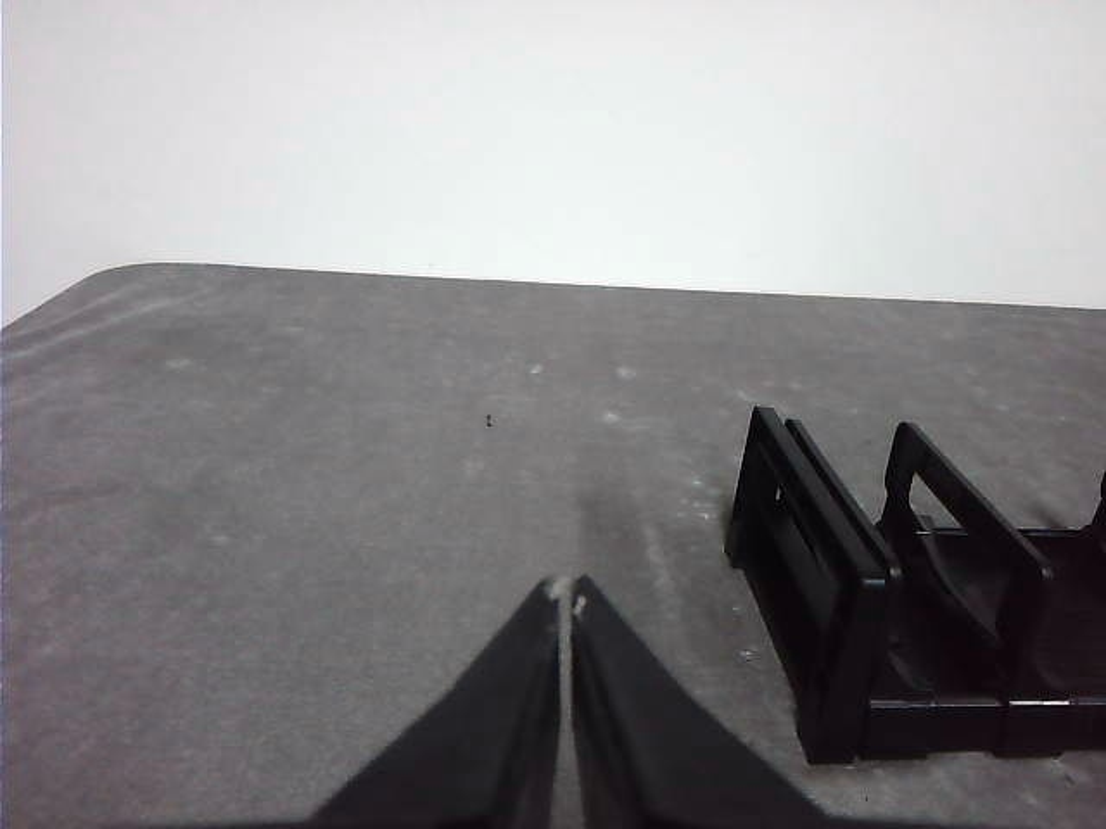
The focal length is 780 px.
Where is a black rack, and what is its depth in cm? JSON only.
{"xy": [927, 638], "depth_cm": 32.5}
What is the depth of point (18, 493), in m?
0.383
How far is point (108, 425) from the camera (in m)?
0.446
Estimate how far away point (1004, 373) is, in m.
0.600
